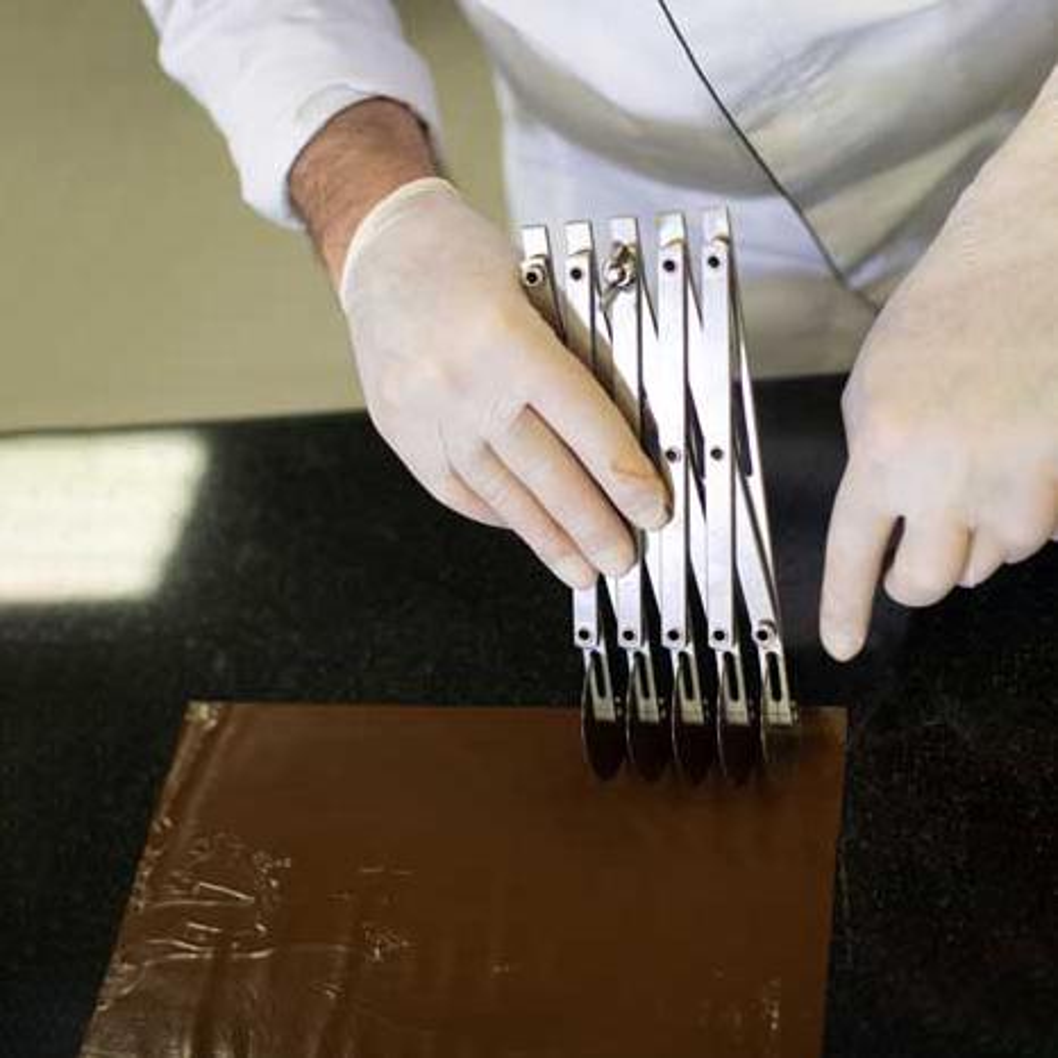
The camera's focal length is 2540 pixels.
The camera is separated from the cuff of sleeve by 1084 millimeters.
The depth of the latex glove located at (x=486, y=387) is 1012 millimeters.
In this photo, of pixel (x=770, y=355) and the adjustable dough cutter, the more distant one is pixel (x=770, y=355).
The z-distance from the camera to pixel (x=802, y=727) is 1059 millimeters.
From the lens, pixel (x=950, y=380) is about 947 millimeters away.
